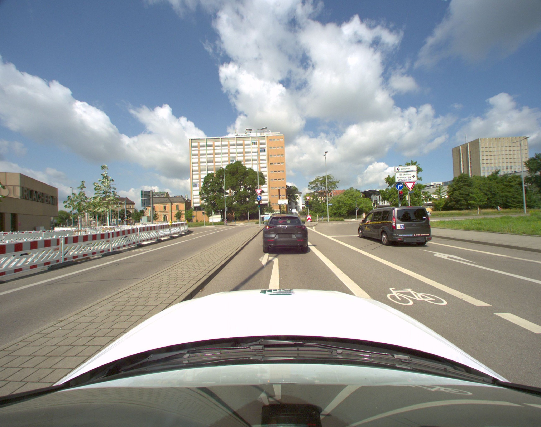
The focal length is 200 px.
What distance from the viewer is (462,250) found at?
304 inches

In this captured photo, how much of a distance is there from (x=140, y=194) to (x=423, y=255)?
3371 centimetres

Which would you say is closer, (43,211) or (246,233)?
(246,233)

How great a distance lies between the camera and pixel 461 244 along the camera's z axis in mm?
9110

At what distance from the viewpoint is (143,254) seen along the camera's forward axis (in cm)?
875

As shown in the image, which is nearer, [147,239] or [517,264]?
[517,264]

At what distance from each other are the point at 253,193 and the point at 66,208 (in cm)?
4944

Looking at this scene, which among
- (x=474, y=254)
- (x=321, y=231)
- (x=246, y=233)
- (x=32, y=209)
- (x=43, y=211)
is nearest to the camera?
(x=474, y=254)

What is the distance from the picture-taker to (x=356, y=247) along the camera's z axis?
29.4ft

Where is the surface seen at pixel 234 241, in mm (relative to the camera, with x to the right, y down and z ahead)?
(-2109, 1521, 10587)

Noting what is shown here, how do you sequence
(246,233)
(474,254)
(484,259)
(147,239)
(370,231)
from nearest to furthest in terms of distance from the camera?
1. (484,259)
2. (474,254)
3. (370,231)
4. (147,239)
5. (246,233)

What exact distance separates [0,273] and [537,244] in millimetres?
18106

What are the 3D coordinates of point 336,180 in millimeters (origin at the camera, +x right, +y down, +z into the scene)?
(24612, -12558, 79860)

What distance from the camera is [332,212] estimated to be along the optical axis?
57.1 m

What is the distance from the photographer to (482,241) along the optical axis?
9.30m

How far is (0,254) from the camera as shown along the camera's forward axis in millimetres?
5667

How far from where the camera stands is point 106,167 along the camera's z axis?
51.5 feet

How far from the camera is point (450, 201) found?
63.5m

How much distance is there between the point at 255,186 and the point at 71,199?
4821 centimetres

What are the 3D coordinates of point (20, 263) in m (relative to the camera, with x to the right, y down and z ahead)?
(-9.57, 1.92, 7.64)

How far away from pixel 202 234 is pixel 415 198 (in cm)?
4887

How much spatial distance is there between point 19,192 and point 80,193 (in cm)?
1238

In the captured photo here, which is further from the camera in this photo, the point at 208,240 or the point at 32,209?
the point at 32,209
